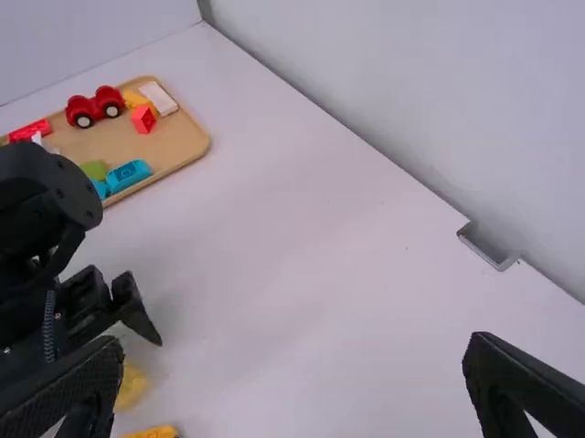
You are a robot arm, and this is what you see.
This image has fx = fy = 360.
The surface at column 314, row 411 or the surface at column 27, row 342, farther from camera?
The surface at column 314, row 411

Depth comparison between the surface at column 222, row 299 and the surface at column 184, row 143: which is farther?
The surface at column 184, row 143

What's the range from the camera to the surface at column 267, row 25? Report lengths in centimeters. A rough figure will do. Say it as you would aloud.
Sixty-four centimetres

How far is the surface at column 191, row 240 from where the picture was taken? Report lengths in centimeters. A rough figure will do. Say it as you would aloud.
Forty-five centimetres

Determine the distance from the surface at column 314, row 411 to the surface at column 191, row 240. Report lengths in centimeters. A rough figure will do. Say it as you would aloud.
Twenty-five centimetres

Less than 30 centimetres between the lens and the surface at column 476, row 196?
No

